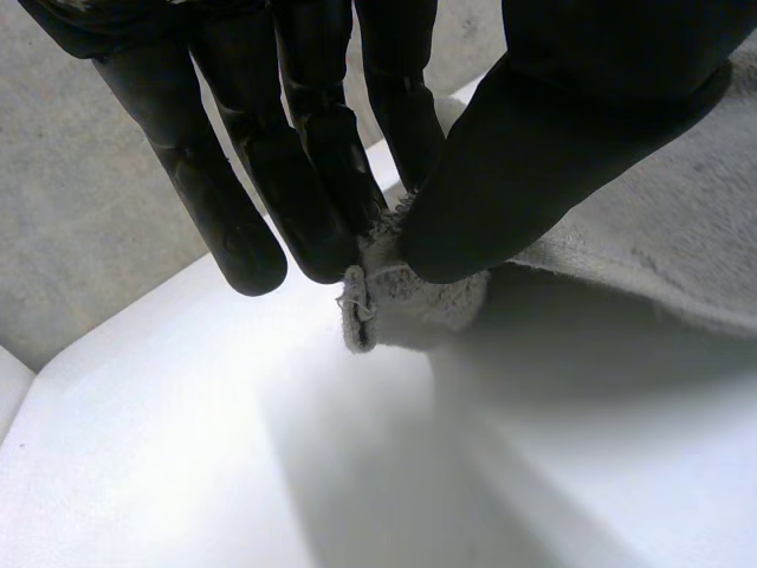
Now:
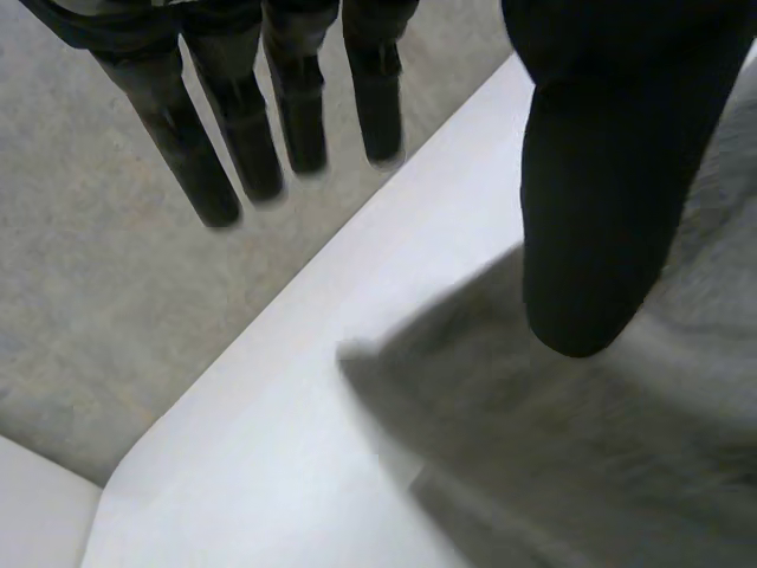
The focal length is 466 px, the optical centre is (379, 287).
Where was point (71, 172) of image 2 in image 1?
[68, 102]
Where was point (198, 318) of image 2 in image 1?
[150, 248]
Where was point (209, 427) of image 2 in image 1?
[146, 329]
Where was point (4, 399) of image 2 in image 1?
out of view
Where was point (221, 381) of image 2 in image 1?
[161, 300]
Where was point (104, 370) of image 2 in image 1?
[59, 274]
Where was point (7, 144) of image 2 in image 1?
[17, 66]
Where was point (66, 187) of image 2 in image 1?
[61, 113]
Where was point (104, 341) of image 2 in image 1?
[65, 249]
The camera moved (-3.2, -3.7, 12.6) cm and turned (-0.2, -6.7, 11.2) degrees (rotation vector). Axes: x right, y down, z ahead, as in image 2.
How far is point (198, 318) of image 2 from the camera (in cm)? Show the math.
Same point in image 1: (150, 248)
Lens distortion: small
Without the rotation = (150, 248) rotated by (0.2, 6.7, -11.2) degrees = (211, 286)
Parallax in y = 286 - 318 = -32 px
Pixels from centre = 286 - 287 = -1 px
Depth = (focal length * move down - pixels from centre * move ahead) / parallax = (466 * (-3.7) - (-1) * 12.6) / (-32) = (-1724.2 - (-12.6)) / (-32) = -1711.6 / (-32) = 53.5 cm
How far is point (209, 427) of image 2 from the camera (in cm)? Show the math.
Same point in image 1: (146, 329)
Lens distortion: small
Without the rotation = (146, 329) rotated by (0.2, 6.7, -11.2) degrees = (222, 363)
Parallax in y = 363 - 427 = -64 px
Pixels from centre = 363 - 287 = 76 px
Depth = (focal length * move down - pixels from centre * move ahead) / parallax = (466 * (-3.7) - 76 * 12.6) / (-64) = (-1724.2 - 957.6) / (-64) = -2681.8 / (-64) = 41.9 cm
